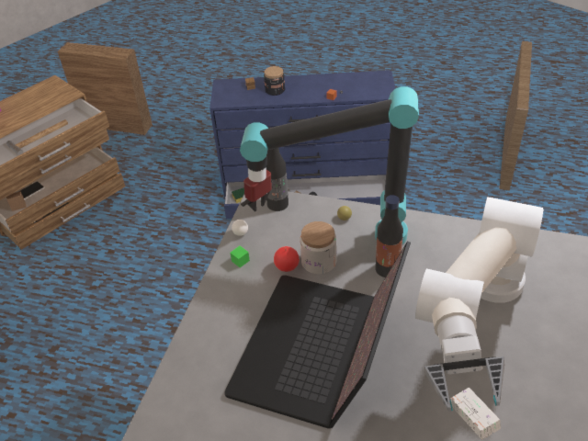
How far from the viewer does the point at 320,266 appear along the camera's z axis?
5.282 ft

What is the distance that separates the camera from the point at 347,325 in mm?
1503

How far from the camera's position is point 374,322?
133.5 centimetres

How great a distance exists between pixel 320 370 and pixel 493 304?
0.445 m

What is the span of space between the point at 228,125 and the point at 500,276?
1.707 meters

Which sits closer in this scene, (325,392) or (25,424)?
(325,392)

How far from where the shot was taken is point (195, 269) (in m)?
2.919

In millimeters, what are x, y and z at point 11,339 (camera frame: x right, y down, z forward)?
(-1154, 486, 2691)

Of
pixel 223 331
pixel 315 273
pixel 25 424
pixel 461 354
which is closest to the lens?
pixel 461 354

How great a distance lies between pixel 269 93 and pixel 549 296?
1709 millimetres

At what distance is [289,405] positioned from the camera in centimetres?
136.5

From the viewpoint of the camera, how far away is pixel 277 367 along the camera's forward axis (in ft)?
4.703

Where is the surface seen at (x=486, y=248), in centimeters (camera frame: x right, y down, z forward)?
(37.1, 5.4, 127.7)

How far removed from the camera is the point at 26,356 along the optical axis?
8.610 feet

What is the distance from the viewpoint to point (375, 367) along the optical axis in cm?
143.5

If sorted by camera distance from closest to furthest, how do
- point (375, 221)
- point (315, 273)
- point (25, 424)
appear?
point (315, 273) < point (375, 221) < point (25, 424)

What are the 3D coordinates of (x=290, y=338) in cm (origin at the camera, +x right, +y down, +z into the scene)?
(-0.7, 26.5, 148.6)

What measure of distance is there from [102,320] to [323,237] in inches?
58.97

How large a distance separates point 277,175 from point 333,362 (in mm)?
528

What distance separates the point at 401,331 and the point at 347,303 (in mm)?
140

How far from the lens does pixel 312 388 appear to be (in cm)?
139.2

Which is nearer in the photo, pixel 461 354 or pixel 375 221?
pixel 461 354

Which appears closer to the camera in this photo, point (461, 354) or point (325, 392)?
point (461, 354)
